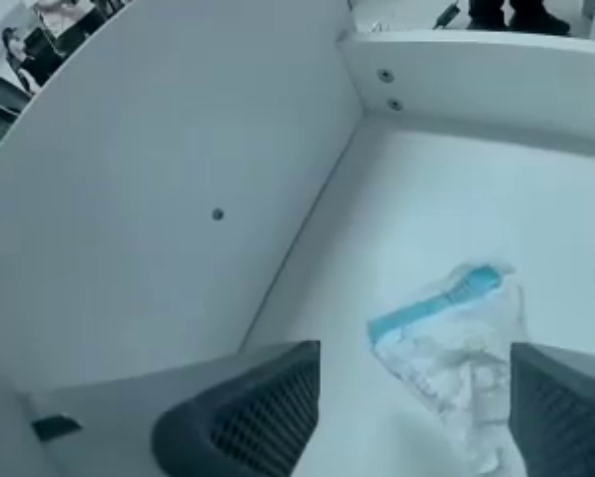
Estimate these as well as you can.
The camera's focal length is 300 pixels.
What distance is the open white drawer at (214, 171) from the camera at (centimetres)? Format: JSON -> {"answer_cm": 17.2}
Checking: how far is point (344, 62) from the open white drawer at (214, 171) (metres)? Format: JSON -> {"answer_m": 0.140}
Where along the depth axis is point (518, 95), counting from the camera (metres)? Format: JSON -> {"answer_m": 0.153}
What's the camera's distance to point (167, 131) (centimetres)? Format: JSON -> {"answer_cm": 14.5}
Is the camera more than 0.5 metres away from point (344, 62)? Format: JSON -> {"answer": false}
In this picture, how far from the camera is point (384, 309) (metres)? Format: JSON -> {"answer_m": 0.184}
